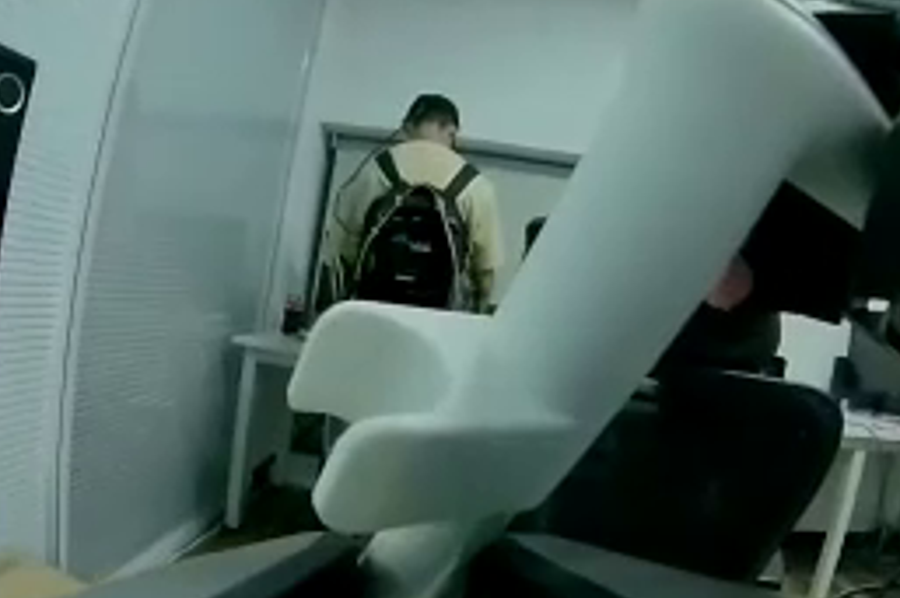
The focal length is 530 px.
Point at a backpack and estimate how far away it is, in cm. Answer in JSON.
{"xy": [414, 225], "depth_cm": 152.8}
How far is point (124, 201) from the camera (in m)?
1.187
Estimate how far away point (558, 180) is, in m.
2.587
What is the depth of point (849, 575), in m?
1.915
